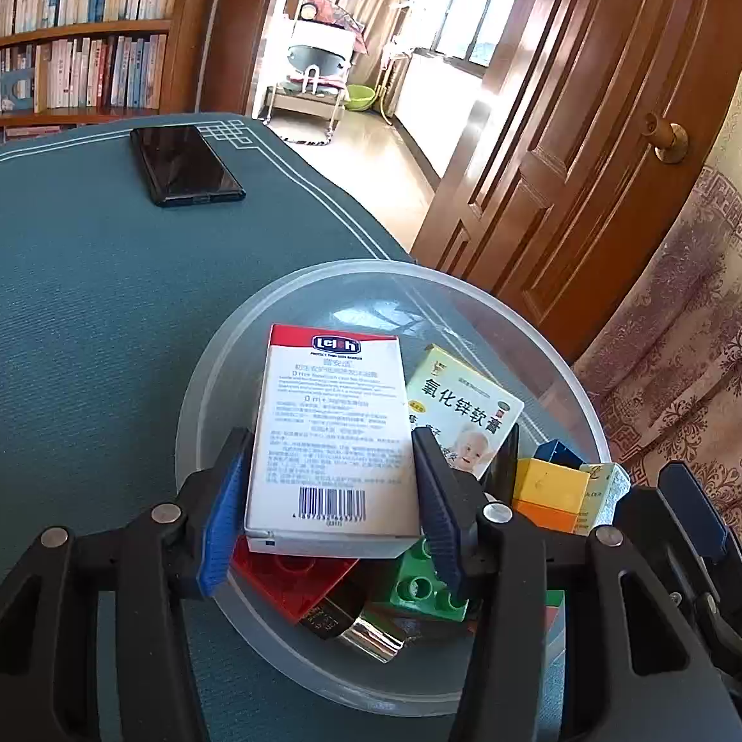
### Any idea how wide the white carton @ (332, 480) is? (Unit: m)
0.045

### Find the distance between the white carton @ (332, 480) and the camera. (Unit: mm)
100

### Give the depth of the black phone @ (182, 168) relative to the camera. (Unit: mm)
303

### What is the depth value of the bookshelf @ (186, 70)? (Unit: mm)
790

